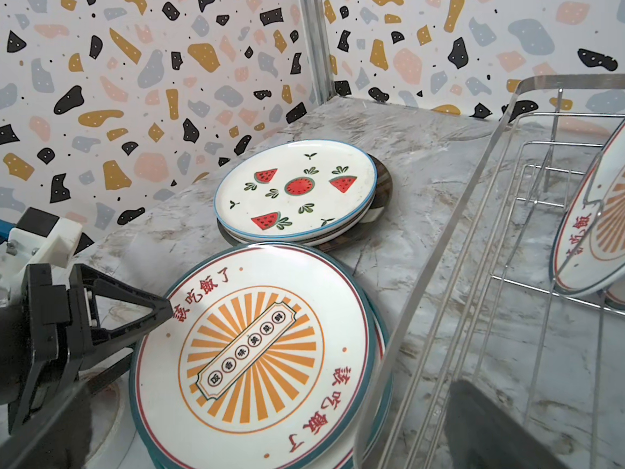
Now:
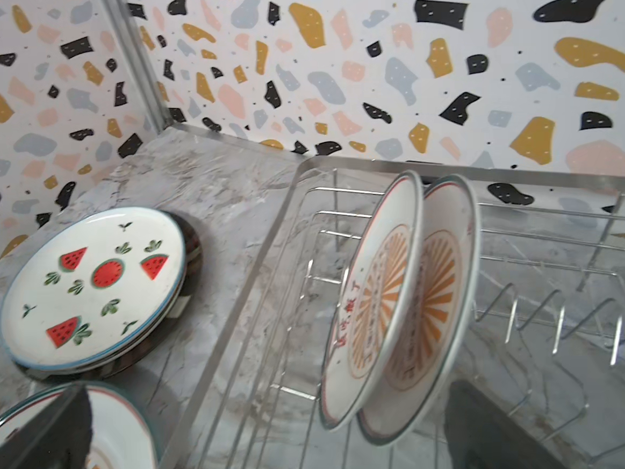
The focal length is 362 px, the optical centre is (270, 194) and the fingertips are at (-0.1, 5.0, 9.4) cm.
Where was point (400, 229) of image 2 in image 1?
out of view
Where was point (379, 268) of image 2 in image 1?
out of view
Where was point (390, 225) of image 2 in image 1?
out of view
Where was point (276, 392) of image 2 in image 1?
[483, 295]
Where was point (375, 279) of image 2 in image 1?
out of view
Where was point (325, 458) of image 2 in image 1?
[557, 358]
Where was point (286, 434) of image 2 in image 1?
[504, 331]
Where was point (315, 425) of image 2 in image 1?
[541, 329]
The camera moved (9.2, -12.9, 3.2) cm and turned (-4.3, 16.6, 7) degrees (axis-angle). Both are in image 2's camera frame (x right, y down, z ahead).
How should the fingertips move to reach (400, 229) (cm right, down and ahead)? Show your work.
Same point in image 1: out of view, so can't triangulate
Depth: about 25.5 cm
Right of the camera = (x - centre x) * depth / focal length = (400 - 270) * 25.5 / 362 = 9.2 cm
Down from the camera = (y - centre y) * depth / focal length = (229 - 194) * 25.5 / 362 = 2.5 cm
Offset = (right, down, depth) - fingertips = (9.2, 2.5, 25.5) - (-0.1, 5.0, 9.4) = (9.3, -2.5, 16.1) cm
Between the fingers? no
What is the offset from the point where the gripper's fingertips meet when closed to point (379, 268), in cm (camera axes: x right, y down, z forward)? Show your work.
Same point in image 1: out of view, so can't triangulate
Depth: about 26.9 cm
Right of the camera: about 8.1 cm
Down from the camera: about 5.2 cm
Offset = (right, down, depth) - fingertips = (8.1, 5.2, 26.9) - (-0.1, 5.0, 9.4) = (8.2, 0.2, 17.5) cm
Between the fingers? no
